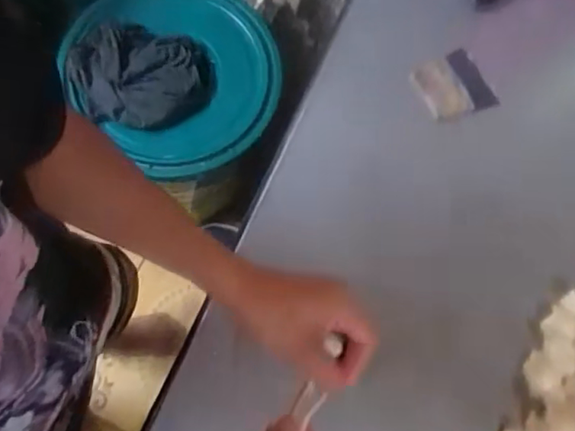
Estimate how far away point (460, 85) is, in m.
0.79
